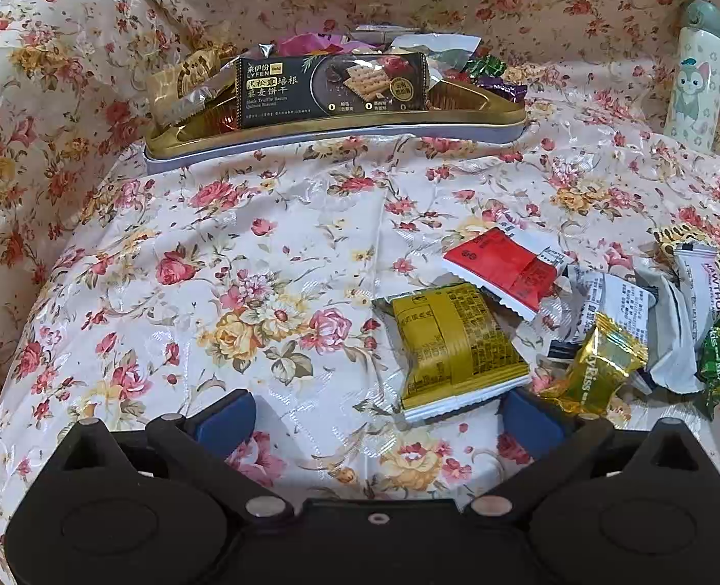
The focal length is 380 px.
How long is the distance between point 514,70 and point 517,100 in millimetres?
161

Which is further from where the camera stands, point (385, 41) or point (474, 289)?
point (385, 41)

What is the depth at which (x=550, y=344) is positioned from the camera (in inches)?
5.72

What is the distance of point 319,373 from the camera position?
0.515 feet

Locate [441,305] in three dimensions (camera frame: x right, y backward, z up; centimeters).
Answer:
(3.2, -14.8, -0.5)

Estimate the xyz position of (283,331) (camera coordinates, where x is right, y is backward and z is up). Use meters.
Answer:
(-0.035, -0.171, -0.017)

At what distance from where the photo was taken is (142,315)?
0.587ft

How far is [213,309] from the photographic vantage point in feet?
0.590

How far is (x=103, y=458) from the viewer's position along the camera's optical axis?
0.068 metres

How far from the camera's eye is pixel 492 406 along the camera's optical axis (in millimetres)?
143

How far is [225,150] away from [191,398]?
6.75 inches

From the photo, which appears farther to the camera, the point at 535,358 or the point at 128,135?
the point at 128,135

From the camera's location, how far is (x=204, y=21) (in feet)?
1.008

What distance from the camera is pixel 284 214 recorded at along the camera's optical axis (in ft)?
0.723

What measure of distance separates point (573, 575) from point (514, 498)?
0.071ft

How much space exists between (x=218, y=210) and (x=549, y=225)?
0.668 feet

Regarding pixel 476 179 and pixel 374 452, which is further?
pixel 476 179

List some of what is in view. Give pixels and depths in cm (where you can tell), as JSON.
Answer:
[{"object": "red packet", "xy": [505, 272], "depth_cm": 15.6}, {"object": "black cracker pack", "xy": [332, 89], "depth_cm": 23.5}, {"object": "green candy", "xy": [715, 366]}, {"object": "gold candy", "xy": [599, 366], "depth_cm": 12.0}, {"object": "floral cloth", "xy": [223, 257], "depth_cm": 20.1}, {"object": "gold tray", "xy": [335, 125], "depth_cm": 23.7}]
